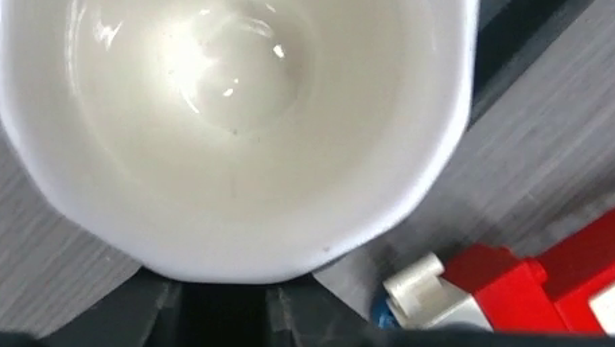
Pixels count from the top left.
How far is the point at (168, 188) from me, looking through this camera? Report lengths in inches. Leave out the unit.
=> 4.3
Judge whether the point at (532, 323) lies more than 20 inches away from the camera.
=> No
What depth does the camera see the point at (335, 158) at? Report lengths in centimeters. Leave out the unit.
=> 11.2
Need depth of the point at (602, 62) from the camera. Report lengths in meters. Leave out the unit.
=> 0.220
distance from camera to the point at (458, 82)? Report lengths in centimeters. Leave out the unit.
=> 10.2
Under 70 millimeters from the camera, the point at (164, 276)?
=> No
